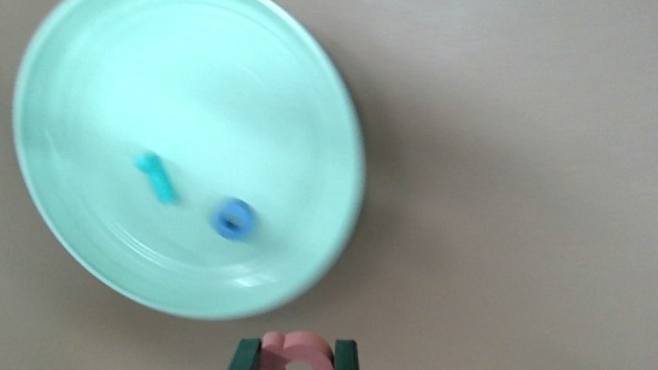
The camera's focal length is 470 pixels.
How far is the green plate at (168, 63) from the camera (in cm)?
24.6
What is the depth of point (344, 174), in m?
0.255
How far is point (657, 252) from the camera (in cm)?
26.4
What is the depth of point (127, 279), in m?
0.290
